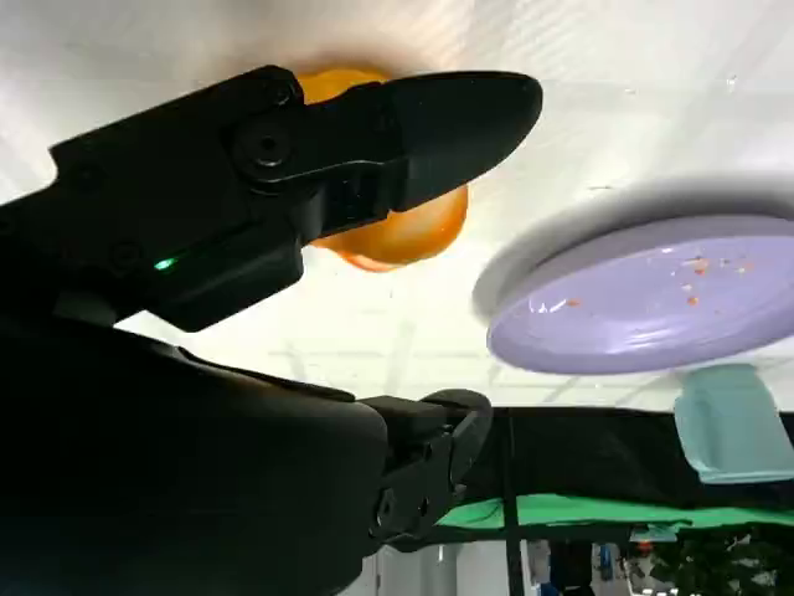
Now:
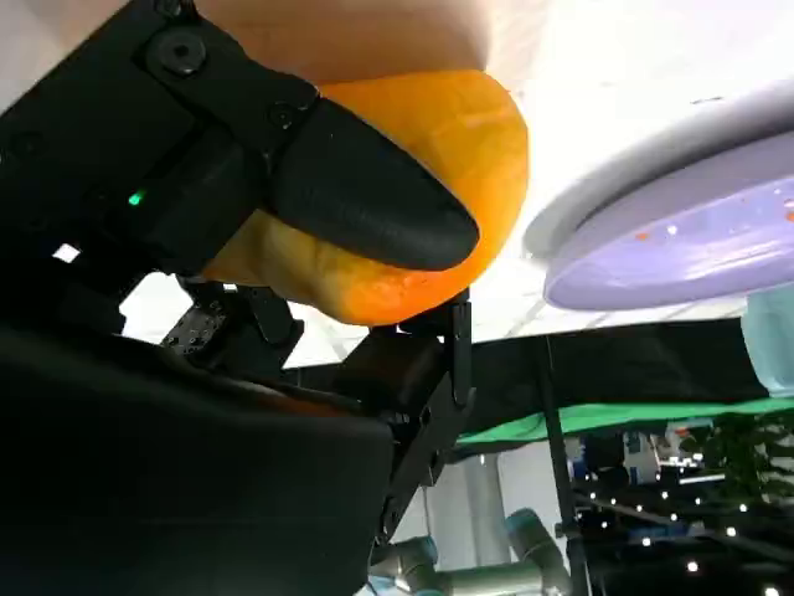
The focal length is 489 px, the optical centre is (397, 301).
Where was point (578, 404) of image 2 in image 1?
[537, 493]
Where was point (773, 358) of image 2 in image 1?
[700, 441]
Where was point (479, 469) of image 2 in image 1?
[437, 566]
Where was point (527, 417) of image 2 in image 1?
[485, 502]
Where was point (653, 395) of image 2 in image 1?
[610, 492]
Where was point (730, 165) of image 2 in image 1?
[618, 239]
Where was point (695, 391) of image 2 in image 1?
[651, 492]
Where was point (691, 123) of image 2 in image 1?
[590, 205]
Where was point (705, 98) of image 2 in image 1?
[596, 186]
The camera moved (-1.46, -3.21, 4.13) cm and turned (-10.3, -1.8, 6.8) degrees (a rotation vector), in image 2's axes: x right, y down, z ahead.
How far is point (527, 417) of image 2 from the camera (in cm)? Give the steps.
Match in image 1: (485, 502)
Lens distortion: small
Corrected for the turn = (485, 502) rotated by (10.3, 1.8, -6.8) degrees = (513, 395)
Parallax in y = 395 − 417 = -22 px
Pixels from centre = 395 − 301 = 94 px
Depth = (focal length × move down − pixels from centre × move ahead) / parallax = (489 × (-3.21) − 94 × 4.13) / (-22) = (-1569.69 − 388.22) / (-22) = -1957.91 / (-22) = 89.0 cm
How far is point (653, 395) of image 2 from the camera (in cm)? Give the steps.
Match in image 1: (610, 492)
Lens distortion: small
Corrected for the turn = (610, 492) rotated by (10.3, 1.8, -6.8) degrees = (633, 373)
Parallax in y = 373 − 395 = -22 px
Pixels from centre = 373 − 301 = 72 px
Depth = (focal length × move down − pixels from centre × move ahead) / parallax = (489 × (-3.21) − 72 × 4.13) / (-22) = (-1569.69 − 297.36) / (-22) = -1867.05 / (-22) = 84.9 cm
